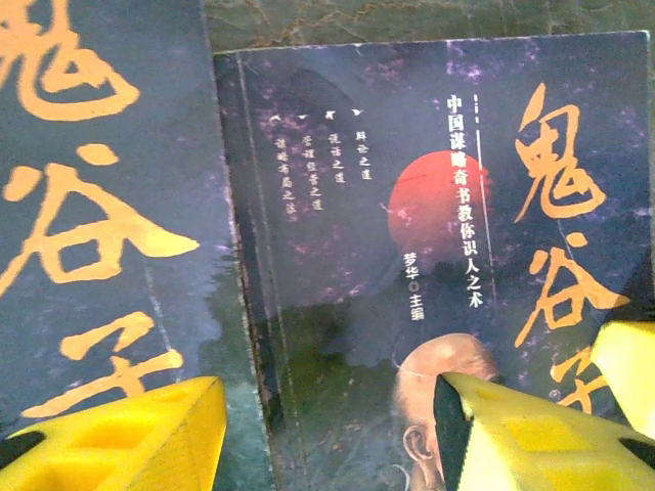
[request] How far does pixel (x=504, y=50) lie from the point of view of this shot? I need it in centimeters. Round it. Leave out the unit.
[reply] 12
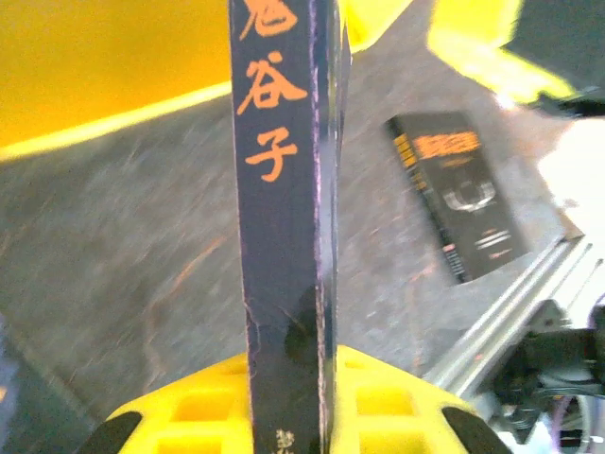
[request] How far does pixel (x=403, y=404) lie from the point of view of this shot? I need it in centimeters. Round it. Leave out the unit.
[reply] 7
